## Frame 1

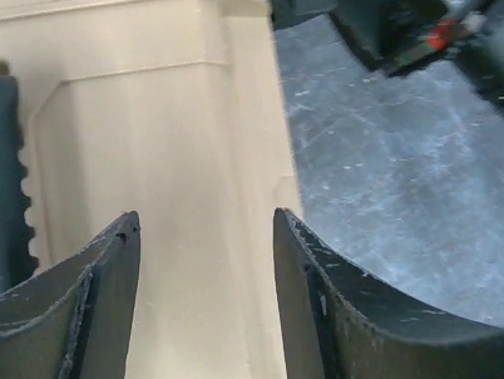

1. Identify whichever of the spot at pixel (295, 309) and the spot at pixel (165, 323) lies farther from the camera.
spot at pixel (165, 323)
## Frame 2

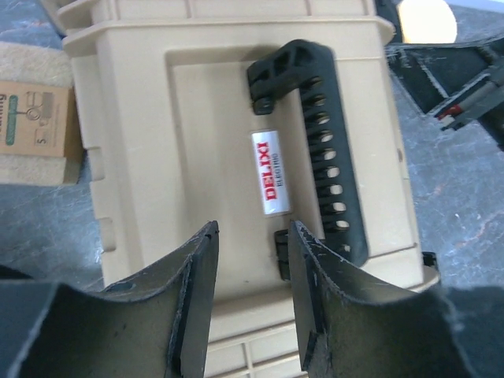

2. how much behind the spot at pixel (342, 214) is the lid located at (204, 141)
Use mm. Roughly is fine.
42
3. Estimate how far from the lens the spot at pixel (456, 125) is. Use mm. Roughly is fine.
259
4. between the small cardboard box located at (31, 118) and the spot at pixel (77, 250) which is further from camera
spot at pixel (77, 250)
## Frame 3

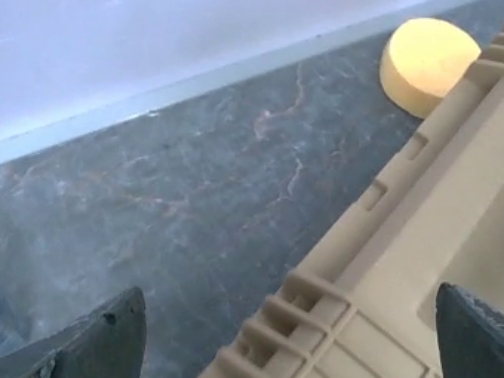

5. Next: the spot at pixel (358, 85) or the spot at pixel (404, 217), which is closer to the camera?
spot at pixel (404, 217)
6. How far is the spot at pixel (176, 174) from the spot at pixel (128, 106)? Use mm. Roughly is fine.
86
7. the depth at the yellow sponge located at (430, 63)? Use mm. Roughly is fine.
600
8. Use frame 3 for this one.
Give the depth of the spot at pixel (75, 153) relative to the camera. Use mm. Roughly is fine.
537
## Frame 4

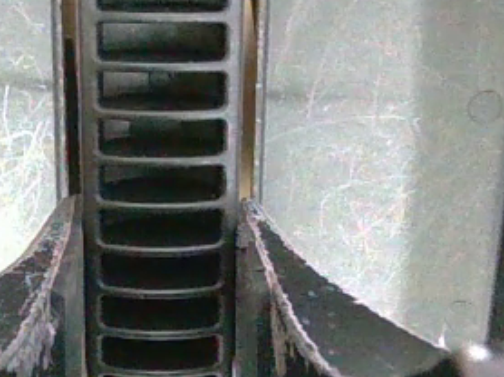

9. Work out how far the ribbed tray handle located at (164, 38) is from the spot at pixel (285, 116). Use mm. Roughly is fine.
64
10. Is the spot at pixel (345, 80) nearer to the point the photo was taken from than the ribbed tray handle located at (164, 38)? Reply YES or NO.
NO
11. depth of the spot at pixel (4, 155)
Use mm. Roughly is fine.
168
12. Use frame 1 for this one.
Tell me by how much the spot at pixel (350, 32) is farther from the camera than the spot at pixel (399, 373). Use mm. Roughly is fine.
232
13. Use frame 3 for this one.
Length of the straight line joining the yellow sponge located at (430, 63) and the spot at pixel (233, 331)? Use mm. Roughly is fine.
342
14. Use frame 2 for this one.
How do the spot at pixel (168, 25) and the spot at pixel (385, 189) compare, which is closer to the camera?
spot at pixel (168, 25)
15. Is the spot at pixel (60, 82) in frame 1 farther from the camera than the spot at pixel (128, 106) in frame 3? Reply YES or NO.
NO
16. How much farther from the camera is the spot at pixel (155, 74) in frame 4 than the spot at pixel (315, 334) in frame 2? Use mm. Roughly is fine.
34
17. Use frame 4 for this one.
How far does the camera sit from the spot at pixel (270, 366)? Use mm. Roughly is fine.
88
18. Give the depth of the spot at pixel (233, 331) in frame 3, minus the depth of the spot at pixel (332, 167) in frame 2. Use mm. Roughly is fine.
307
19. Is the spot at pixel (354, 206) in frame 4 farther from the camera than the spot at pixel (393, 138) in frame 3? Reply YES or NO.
NO
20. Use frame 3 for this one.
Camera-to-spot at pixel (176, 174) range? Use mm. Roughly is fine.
542
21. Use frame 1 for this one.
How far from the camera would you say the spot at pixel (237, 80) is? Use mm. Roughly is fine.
206
